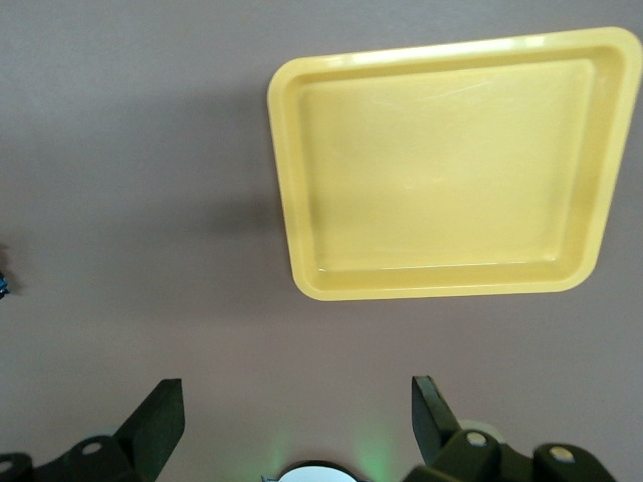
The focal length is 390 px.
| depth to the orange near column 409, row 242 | no orange in view |
| Euclidean distance the surface at column 517, row 288 to the tray near column 291, row 191 | 276 mm |
